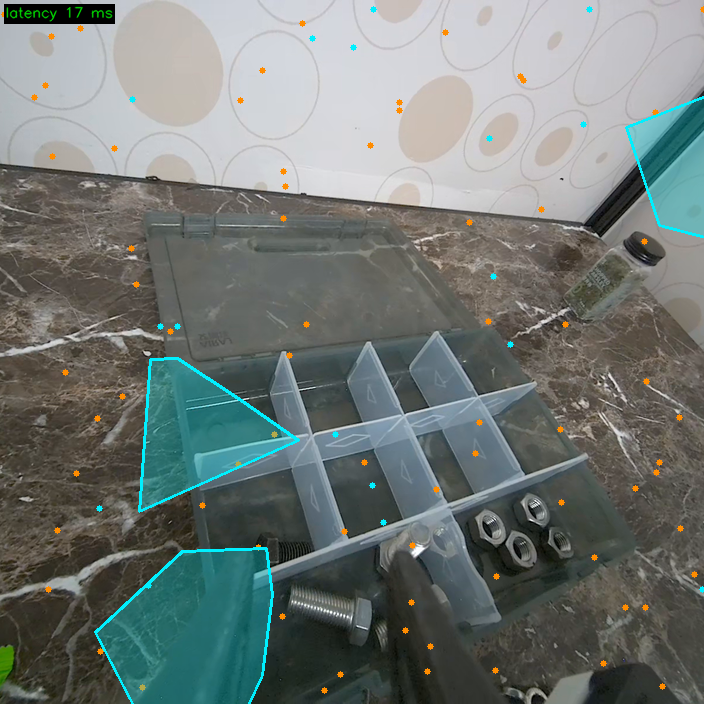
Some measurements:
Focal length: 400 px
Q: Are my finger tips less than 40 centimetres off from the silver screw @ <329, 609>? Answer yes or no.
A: yes
